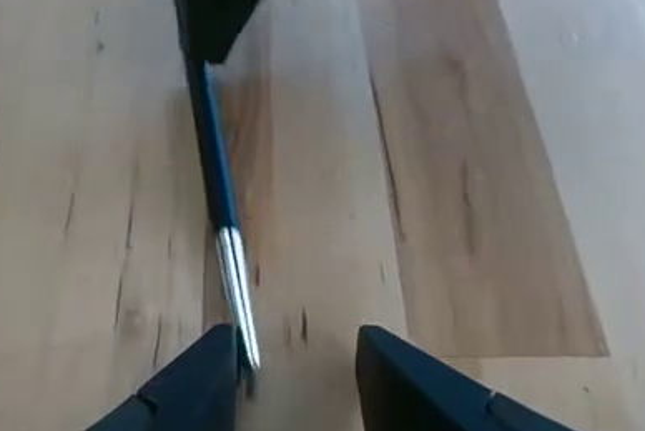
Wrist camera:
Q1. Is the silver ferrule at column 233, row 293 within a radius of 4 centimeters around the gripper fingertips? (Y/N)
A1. Y

